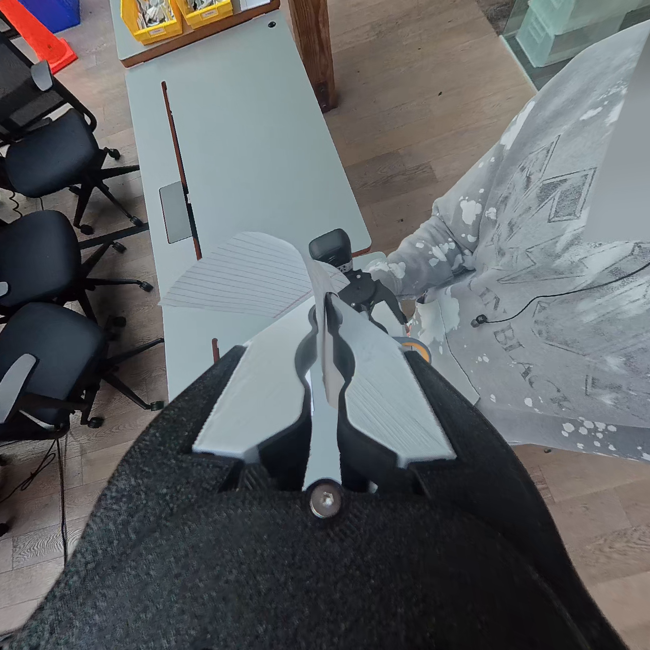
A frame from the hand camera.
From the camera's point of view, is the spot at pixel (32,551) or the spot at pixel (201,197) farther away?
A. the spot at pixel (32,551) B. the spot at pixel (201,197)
A. the spot at pixel (32,551)
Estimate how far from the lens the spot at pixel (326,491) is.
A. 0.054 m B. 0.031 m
A. 0.054 m
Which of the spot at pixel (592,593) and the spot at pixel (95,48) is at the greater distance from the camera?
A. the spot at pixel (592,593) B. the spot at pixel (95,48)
B. the spot at pixel (95,48)
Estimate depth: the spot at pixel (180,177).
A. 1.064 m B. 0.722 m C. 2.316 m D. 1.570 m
A. 1.064 m
